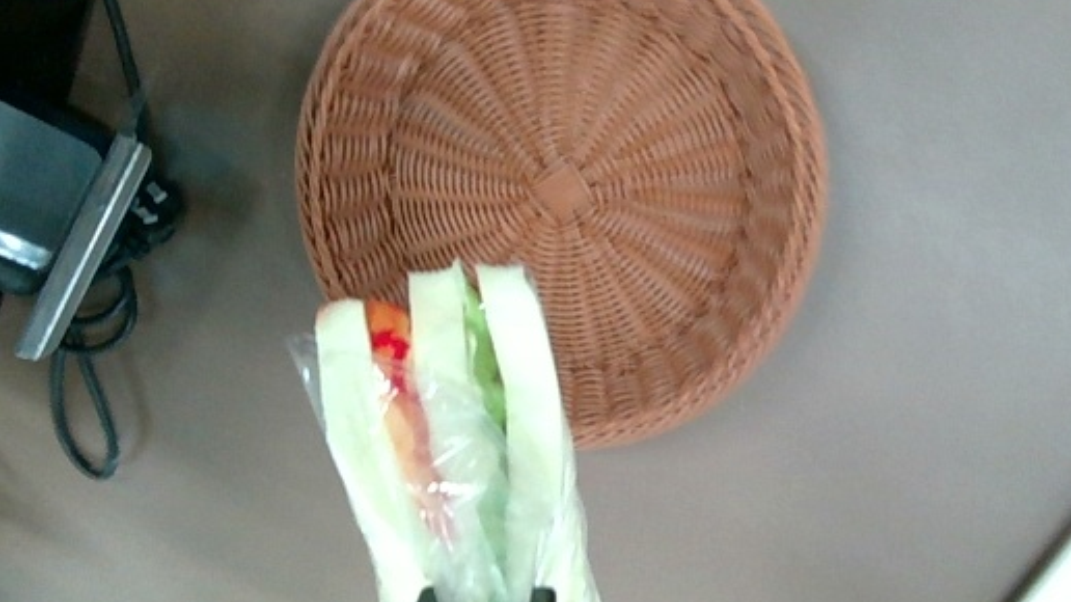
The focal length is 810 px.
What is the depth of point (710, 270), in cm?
48.4
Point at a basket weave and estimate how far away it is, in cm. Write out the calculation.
Pixel: (561, 94)
Edge pixels: (341, 20), (800, 292)
Span in the image = √((800 − 341)² + (292 − 20)²) = 534 px
True span ≈ 28.6 cm
Distance from the camera = focal length × true span ÷ span in the image = 810 × 28.6 ÷ 534 = 43.4 cm
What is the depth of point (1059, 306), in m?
0.484
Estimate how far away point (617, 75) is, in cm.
46.0
